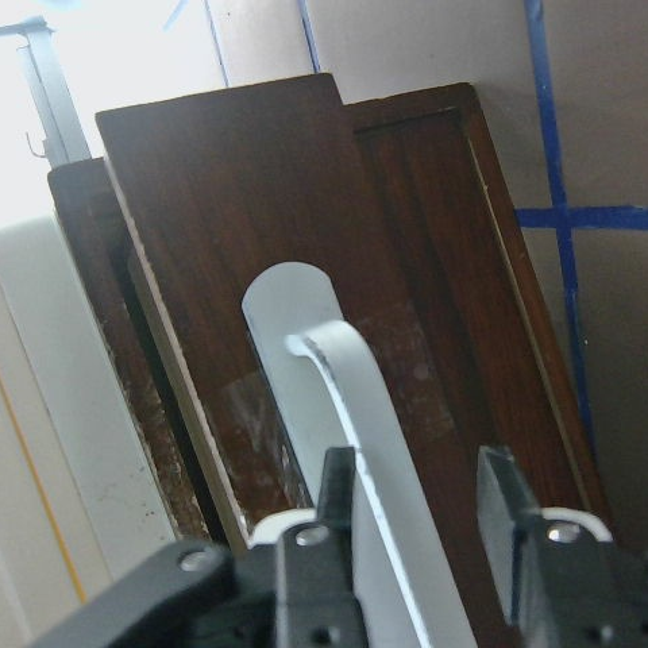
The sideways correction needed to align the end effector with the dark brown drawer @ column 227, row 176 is 6 centimetres to the left.
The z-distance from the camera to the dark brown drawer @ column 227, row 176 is 20 centimetres.
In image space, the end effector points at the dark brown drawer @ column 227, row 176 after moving up.
